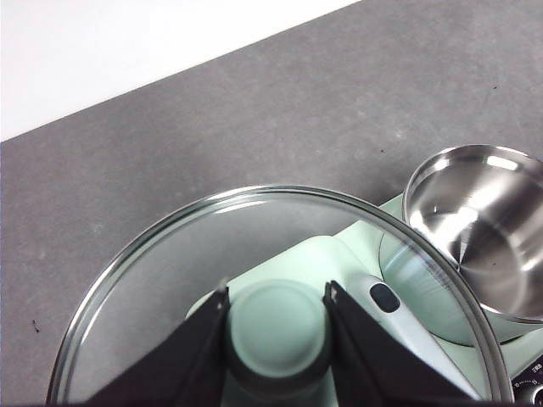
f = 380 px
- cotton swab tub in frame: no
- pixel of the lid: (170, 264)
